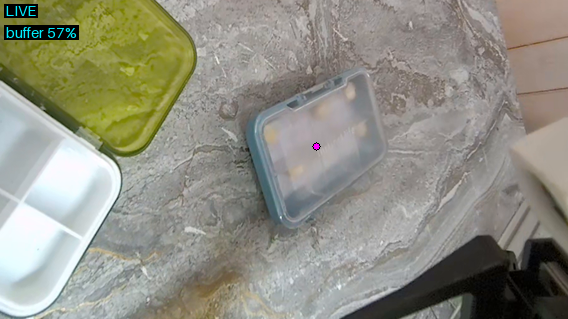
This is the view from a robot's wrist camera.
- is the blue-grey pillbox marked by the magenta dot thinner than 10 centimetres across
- yes
